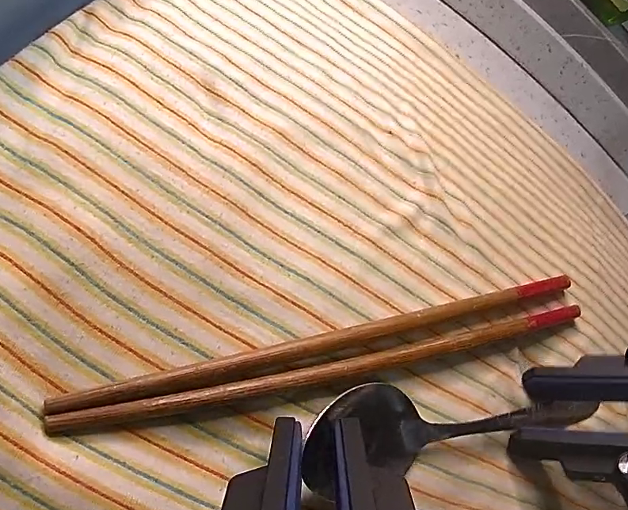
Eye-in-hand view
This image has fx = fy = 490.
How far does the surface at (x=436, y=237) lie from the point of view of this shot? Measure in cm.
18.8
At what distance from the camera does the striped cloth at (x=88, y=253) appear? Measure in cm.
12.0
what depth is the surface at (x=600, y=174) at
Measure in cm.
39.6
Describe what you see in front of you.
A pair of wooden chopsticks with red ends lies on a striped cloth. A metal spoon is below them, and dark gripper fingers reach in from the bottom and right edges. A grey speckled surface shows at the upper right.
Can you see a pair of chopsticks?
Yes, there is a pair.
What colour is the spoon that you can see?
The spoon is silver-grey.
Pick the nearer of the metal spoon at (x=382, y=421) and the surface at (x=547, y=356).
metal spoon at (x=382, y=421)
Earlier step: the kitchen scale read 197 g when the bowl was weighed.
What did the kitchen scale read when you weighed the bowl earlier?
The kitchen scale read 197 g.
